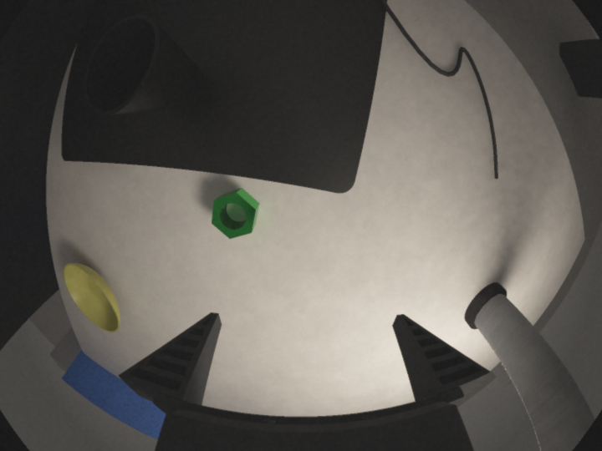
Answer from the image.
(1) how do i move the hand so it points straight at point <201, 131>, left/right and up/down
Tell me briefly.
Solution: Go 10 centimeters left and 11 centimeters up.
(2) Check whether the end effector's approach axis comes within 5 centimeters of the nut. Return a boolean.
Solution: False
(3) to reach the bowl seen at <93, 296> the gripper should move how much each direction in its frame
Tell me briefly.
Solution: Approximately 37 centimeters left, 11 centimeters down and 10 centimeters forward.
